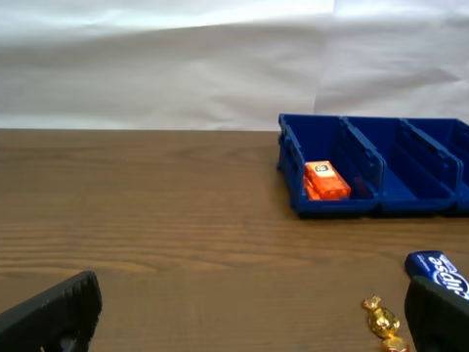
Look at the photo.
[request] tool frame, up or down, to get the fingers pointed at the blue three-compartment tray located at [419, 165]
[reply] down
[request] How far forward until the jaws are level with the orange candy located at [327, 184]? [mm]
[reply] 279 mm
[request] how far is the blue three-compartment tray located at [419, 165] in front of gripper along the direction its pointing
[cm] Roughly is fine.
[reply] 35 cm
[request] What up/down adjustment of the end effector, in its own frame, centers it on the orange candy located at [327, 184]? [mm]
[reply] down: 108 mm
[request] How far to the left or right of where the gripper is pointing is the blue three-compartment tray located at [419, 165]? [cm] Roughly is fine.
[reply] right: 22 cm
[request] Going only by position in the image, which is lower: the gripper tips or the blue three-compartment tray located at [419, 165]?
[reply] the gripper tips
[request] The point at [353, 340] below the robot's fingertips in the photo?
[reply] yes
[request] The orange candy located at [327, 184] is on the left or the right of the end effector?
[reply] right
